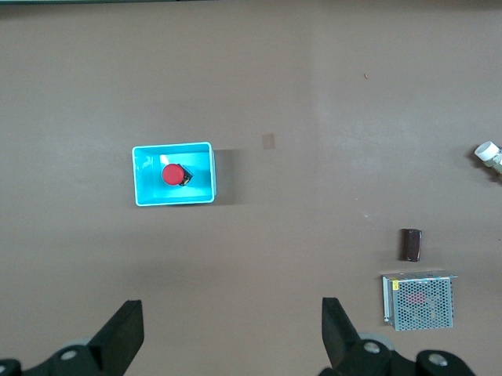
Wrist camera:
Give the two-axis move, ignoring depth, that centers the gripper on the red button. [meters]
Left 0.131 m, up 0.062 m
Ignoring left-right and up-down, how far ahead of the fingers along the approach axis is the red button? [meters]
0.378 m
